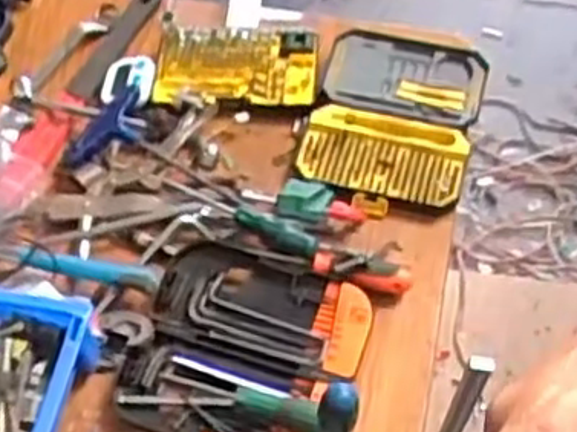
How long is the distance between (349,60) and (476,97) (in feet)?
0.530

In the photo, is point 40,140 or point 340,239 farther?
point 40,140

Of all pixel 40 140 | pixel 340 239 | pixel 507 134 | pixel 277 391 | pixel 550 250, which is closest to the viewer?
pixel 277 391

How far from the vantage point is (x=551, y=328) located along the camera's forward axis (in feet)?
5.644

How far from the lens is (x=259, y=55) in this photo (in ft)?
3.760

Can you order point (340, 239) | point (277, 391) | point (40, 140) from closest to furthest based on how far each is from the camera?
point (277, 391) < point (340, 239) < point (40, 140)

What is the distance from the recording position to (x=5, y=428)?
82.1cm

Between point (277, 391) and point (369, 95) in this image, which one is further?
point (369, 95)

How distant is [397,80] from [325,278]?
0.290 m

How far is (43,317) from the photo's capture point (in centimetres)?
87.4

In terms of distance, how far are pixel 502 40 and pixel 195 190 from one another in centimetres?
148.8

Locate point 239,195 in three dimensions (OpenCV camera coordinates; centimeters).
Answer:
(-5.4, -2.3, 103.6)

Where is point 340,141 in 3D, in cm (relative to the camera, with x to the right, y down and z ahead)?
(6.1, -8.7, 107.7)

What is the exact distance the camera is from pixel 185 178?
1052 millimetres

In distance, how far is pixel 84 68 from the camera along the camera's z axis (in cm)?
120.6

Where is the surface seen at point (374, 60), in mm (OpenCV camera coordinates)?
(106, -190, 1131)

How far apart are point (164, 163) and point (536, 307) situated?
0.979 metres

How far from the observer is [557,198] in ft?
6.546

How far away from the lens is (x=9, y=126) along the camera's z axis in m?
1.055

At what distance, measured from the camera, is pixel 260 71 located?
1.128 meters

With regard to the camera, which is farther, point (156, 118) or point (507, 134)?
point (507, 134)

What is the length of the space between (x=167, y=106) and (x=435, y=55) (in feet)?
1.100

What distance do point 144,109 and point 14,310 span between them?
332 mm
